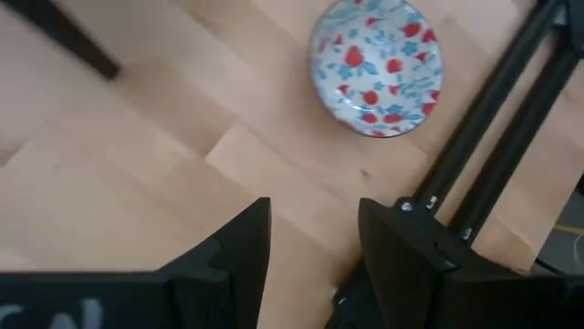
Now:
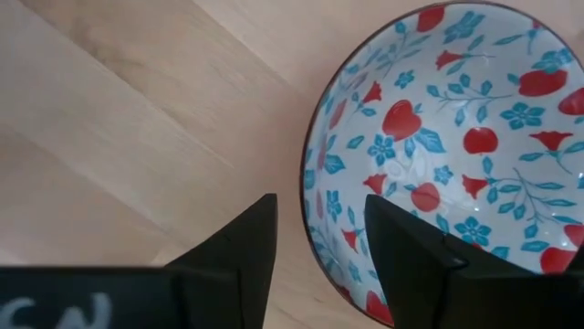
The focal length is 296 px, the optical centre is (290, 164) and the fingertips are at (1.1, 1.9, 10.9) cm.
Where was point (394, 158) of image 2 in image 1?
[352, 76]
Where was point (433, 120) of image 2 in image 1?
[370, 56]
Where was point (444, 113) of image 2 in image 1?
[375, 52]
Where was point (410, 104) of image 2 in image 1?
[357, 48]
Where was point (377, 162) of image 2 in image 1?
[343, 78]
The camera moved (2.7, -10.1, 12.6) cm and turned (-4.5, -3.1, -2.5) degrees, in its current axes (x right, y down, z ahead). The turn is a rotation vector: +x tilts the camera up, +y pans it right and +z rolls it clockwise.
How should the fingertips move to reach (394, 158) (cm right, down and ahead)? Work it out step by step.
Match in image 1: (352, 76)
Lens distortion: small
Corrected for the turn = (352, 76) rotated by (4.5, 3.1, 2.5) degrees = (375, 52)
Shift in y = 52 - 158 = -106 px
Pixels from centre = 52 - 164 = -112 px
Depth = (focal length * move down - pixels from centre * move ahead) / shift = (296 * (-10.1) - (-112) * 12.6) / (-106) = (-2989.6 - (-1411.2)) / (-106) = -1578.4 / (-106) = 14.9 cm
Right of the camera = (x - centre x) * depth / focal length = (394 - 290) * 14.9 / 296 = 5.2 cm
Down from the camera = (y - centre y) * depth / focal length = (158 - 164) * 14.9 / 296 = -0.3 cm
Offset = (right, down, depth) - fingertips = (5.2, -0.3, 14.9) - (1.1, 1.9, 10.9) = (4.1, -2.2, 4.0) cm
Between the fingers? no
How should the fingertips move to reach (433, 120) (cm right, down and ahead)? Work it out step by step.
Match in image 1: (370, 56)
Lens distortion: small
Corrected for the turn = (370, 56) rotated by (4.5, 3.1, 2.5) degrees = (396, 31)
Shift in y = 31 - 120 = -89 px
Pixels from centre = 31 - 164 = -133 px
Depth = (focal length * move down - pixels from centre * move ahead) / shift = (296 * (-10.1) - (-133) * 12.6) / (-89) = (-2989.6 - (-1675.8)) / (-89) = -1313.8 / (-89) = 14.8 cm
Right of the camera = (x - centre x) * depth / focal length = (433 - 290) * 14.8 / 296 = 7.2 cm
Down from the camera = (y - centre y) * depth / focal length = (120 - 164) * 14.8 / 296 = -2.2 cm
Offset = (right, down, depth) - fingertips = (7.2, -2.2, 14.8) - (1.1, 1.9, 10.9) = (6.1, -4.1, 3.9) cm
Between the fingers? no
